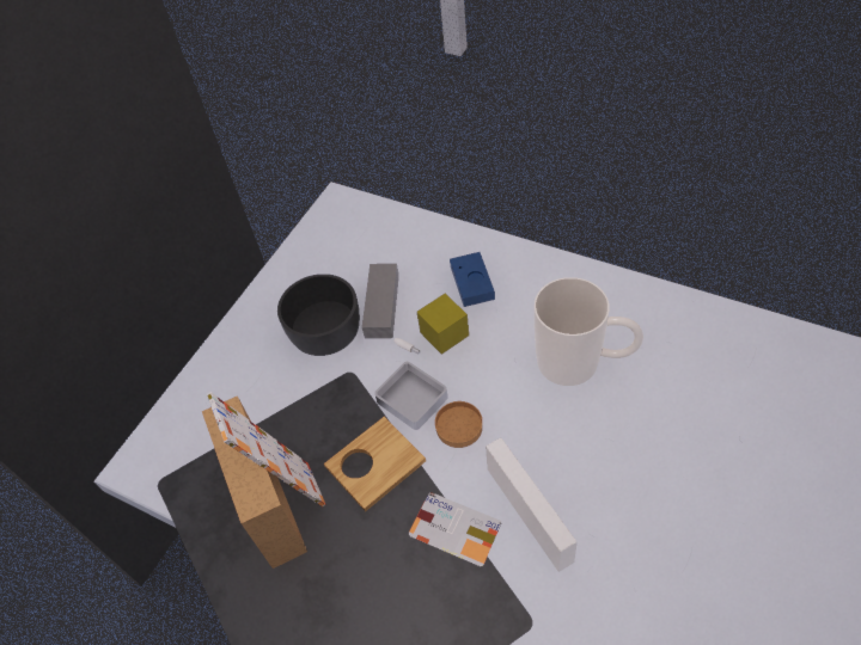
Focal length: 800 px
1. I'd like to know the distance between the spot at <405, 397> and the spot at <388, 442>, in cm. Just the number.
6.7
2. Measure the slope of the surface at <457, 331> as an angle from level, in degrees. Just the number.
90
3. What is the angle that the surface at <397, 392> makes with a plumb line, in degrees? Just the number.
89
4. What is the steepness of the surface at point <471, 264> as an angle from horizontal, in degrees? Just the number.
1
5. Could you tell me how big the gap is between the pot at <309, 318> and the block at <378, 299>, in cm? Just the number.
0.5
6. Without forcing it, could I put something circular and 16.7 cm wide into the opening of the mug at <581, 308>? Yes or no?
No.
